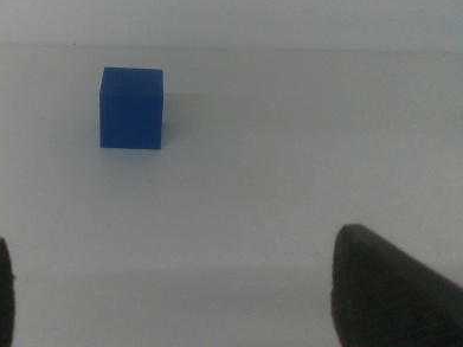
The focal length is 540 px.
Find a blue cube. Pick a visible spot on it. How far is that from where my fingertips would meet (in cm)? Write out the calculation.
Where the fingertips would meet: at (178, 273), depth ~ 11.9 cm
Blue cube: at (132, 107), depth ~ 41.6 cm
Ahead = object depth - fingertip depth = 41.6 - 11.9 = 29.7 cm
Right of the fingertips ~ -2.6 cm
Down from the fingertips ~ -5.2 cm
Total distance = sqrt(ahead**2 + right**2 + down**2) = sqrt(29.7**2 + (-2.6)**2 + (-5.2)**2) = 30.3 cm
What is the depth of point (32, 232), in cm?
35.2
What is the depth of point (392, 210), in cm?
38.8
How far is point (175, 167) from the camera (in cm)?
42.4
